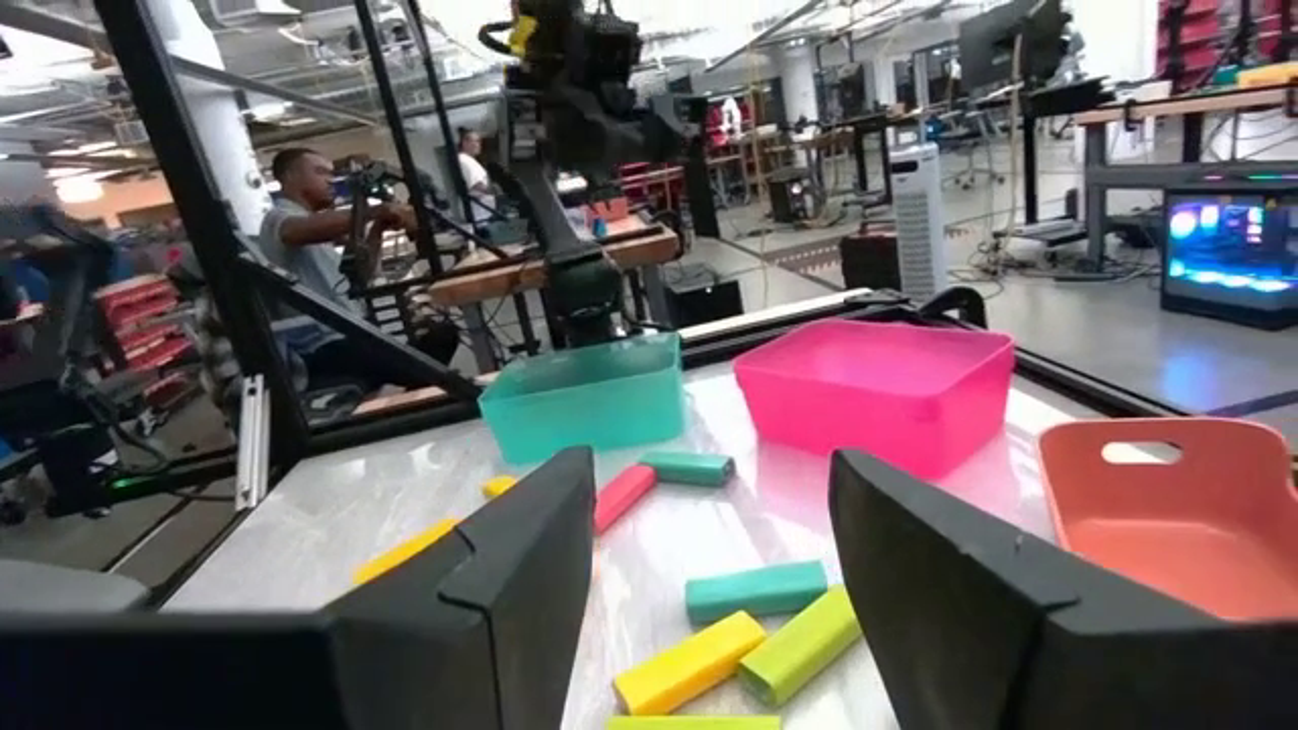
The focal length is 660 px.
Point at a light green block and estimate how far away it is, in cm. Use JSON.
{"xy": [804, 647], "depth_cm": 30.1}
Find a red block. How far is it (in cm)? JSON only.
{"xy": [623, 489], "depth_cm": 48.5}
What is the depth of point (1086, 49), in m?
3.421
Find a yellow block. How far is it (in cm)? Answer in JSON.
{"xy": [692, 668], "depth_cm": 30.5}
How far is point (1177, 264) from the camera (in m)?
2.709
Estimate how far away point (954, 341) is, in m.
0.515
